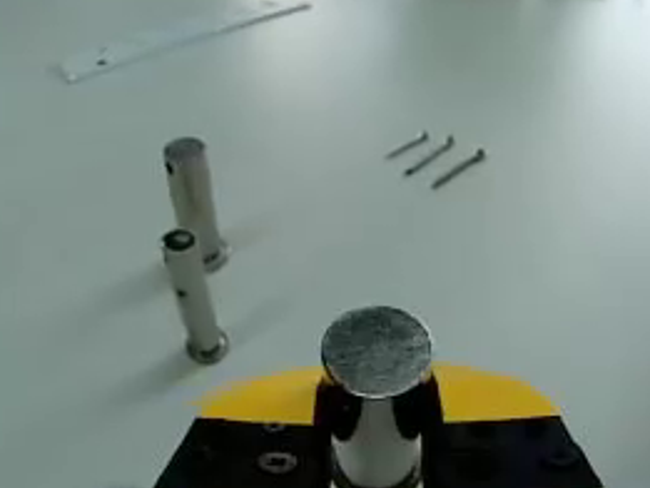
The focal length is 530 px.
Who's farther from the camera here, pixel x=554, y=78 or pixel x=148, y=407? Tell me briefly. Of pixel x=554, y=78 and pixel x=148, y=407, the one sitting further away is pixel x=554, y=78.
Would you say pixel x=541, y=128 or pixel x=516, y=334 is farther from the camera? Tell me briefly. Of pixel x=541, y=128 and pixel x=516, y=334, the one sitting further away is pixel x=541, y=128.
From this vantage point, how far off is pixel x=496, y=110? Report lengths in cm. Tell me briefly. Relative to the camera, pixel x=496, y=110 sits at a depth of 37.5 cm.
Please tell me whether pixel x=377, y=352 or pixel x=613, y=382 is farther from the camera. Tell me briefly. Between pixel x=377, y=352 and pixel x=613, y=382, the more distant from the lens is pixel x=613, y=382.
